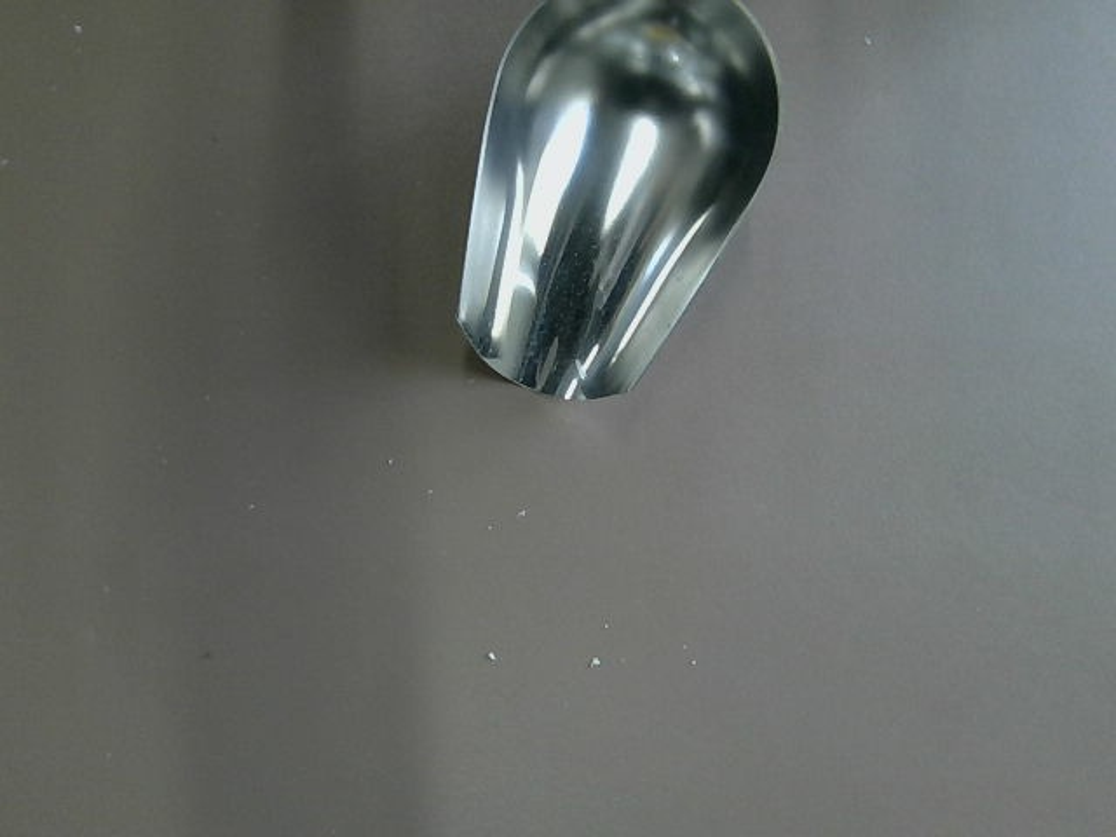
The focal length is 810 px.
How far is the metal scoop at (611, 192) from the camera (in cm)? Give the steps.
Actual size ≈ 9.1 cm
Edge pixels: (478, 171), (740, 214)
Apparent size = √((740 - 478)² + (214 - 171)²) = 266 px
Depth = focal length × actual size / apparent size = 810 × 9.1 / 266 = 27.7 cm
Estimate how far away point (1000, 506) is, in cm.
31.3
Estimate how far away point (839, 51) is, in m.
0.308
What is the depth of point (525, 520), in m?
0.305
